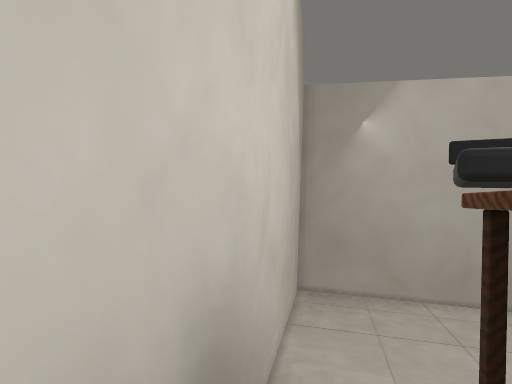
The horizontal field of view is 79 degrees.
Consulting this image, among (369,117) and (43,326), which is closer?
(43,326)

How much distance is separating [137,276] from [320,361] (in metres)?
1.262

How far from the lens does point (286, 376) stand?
4.005ft

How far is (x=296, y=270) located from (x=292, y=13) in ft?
5.352

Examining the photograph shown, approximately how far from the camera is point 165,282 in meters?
0.399

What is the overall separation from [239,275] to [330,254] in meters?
1.739

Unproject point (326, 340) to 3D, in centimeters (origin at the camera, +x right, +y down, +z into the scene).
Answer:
(35.2, 74.2, 154.9)

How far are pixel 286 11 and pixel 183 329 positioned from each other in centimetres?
135.3

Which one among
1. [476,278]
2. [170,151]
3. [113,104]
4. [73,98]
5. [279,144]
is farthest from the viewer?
[476,278]

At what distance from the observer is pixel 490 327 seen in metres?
0.915

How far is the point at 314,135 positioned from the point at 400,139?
2.035 feet

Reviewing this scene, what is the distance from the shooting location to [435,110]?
2220mm

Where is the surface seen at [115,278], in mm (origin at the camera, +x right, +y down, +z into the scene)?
(-137, 85, 303)

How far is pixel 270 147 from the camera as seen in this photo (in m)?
1.087

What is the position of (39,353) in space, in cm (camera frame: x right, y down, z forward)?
(-15.7, 11.7, 22.4)

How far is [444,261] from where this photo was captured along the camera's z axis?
2.179 m

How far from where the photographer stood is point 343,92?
7.762ft

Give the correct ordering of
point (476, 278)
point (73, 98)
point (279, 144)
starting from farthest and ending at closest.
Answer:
point (476, 278) → point (279, 144) → point (73, 98)

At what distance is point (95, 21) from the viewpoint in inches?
10.49

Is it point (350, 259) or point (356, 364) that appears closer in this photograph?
point (356, 364)

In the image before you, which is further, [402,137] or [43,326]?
[402,137]

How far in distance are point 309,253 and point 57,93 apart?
7.527 ft

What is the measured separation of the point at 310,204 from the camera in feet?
7.865
